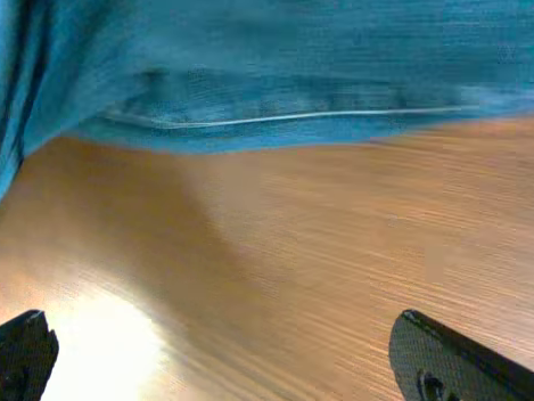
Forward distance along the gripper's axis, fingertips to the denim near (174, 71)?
155 millimeters from the fingertips.
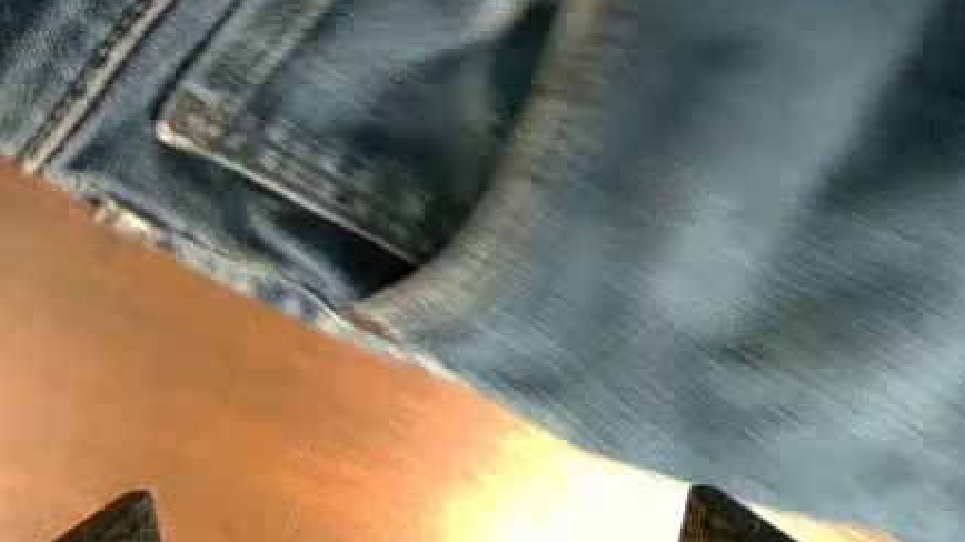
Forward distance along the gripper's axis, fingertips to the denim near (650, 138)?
97 millimeters from the fingertips.
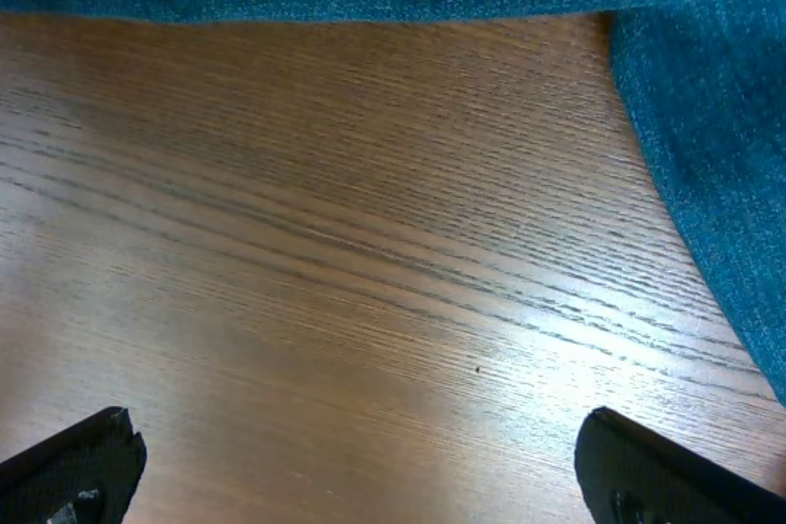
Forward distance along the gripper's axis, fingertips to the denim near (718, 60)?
69 millimeters from the fingertips.
